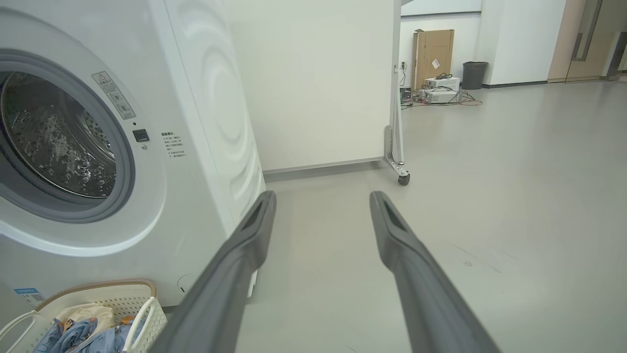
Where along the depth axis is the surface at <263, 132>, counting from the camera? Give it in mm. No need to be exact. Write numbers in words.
One thousand forty-nine millimetres
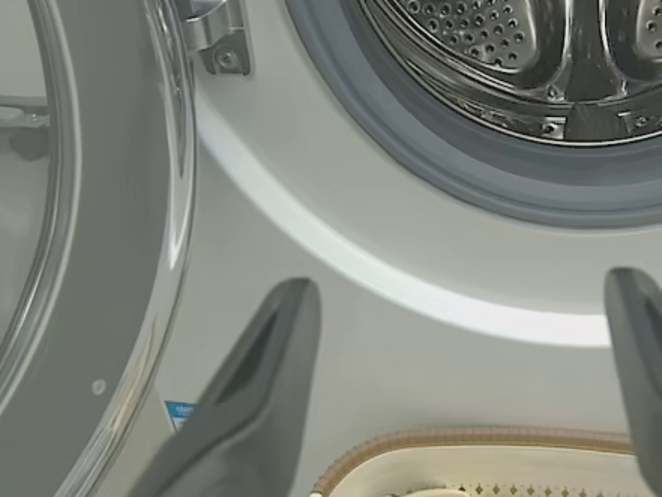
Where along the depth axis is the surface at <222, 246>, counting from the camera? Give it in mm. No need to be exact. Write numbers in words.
Four hundred seventy-eight millimetres
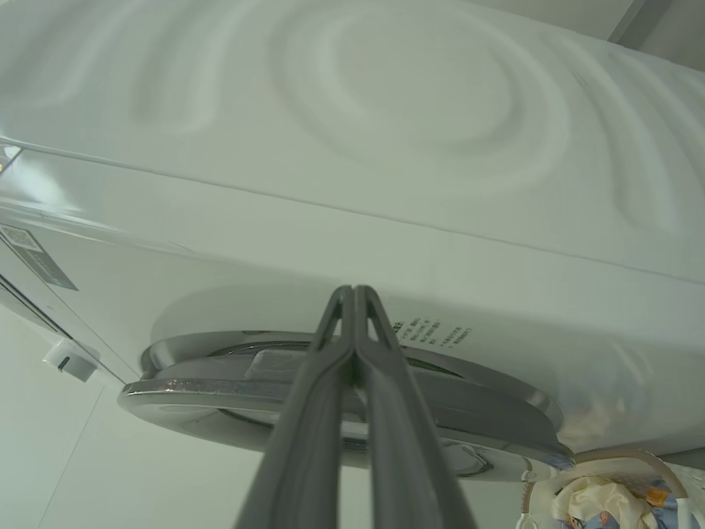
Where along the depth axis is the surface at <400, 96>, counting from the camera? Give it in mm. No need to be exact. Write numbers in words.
Three hundred four millimetres
